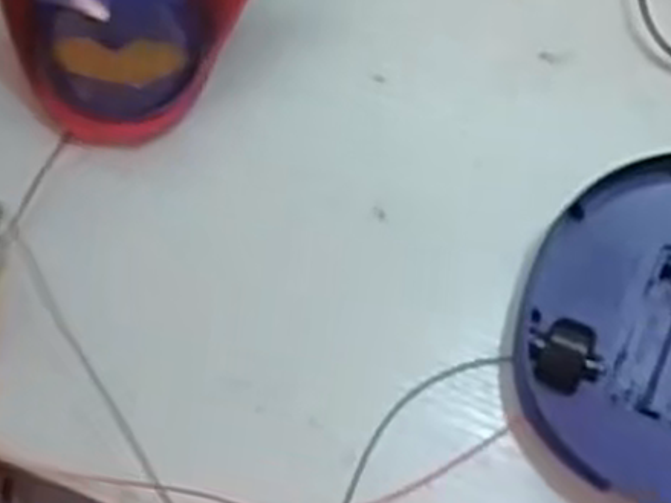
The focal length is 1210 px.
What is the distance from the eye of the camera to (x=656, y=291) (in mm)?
383

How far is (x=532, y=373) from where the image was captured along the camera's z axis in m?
0.371

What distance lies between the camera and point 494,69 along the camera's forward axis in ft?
1.368

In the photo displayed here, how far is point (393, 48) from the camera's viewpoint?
0.415m

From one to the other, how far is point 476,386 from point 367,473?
0.045 metres

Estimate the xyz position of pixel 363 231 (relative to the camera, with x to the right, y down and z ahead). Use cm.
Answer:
(0.9, -0.7, 39.7)

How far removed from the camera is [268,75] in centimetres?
40.5

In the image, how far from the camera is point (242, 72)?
15.93 inches

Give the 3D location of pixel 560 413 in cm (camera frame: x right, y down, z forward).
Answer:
(6.7, 4.9, 37.0)

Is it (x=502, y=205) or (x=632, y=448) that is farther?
(x=502, y=205)

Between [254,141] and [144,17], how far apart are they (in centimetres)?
6.2

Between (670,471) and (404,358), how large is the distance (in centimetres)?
8.6

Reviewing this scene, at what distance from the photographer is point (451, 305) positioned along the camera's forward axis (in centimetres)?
39.5

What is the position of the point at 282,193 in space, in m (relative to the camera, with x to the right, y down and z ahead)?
(-0.018, -0.019, 0.397)

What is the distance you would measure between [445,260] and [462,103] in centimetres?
5.6

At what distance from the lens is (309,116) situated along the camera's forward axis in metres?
0.404

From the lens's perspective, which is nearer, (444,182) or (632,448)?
(632,448)

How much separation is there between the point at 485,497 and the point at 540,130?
0.125 m

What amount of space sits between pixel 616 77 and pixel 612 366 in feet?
0.344

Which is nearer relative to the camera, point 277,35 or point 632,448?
point 632,448

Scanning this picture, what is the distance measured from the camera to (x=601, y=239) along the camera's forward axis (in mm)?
385
